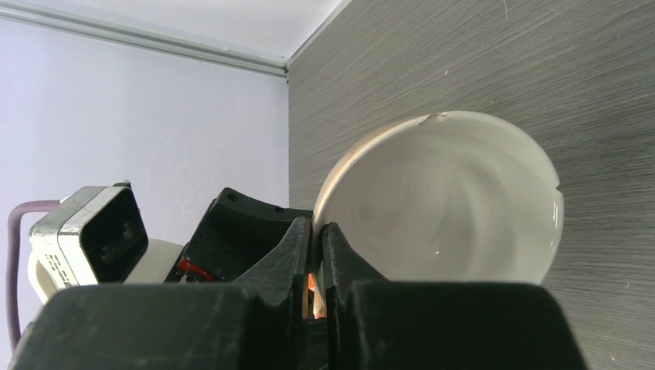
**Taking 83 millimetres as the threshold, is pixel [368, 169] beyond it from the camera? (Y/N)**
Y.

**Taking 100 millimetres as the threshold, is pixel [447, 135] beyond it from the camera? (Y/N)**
Y.

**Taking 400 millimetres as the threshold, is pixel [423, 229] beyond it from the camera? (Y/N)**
N.

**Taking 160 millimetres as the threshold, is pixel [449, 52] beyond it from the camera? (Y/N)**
Y.

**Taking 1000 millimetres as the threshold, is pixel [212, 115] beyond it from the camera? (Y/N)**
N.

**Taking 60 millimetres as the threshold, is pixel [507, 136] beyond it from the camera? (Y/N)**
Y.

